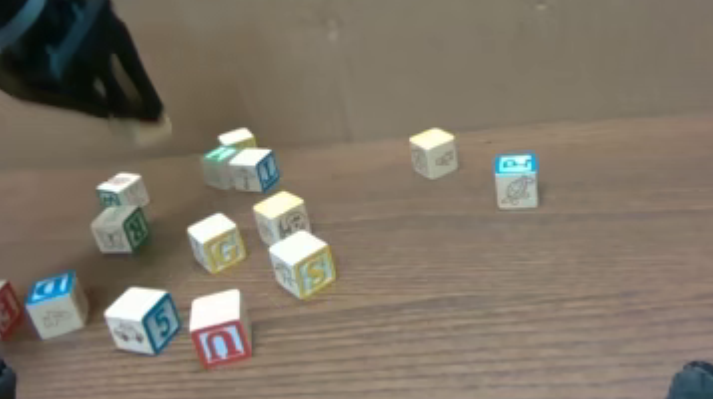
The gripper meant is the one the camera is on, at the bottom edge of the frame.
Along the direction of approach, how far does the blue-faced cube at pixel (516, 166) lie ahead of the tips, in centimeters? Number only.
36.2

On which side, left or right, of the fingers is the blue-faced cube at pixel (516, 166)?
right

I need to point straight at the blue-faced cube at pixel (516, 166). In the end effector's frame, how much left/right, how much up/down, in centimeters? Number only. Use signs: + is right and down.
[11.5, 13.5]

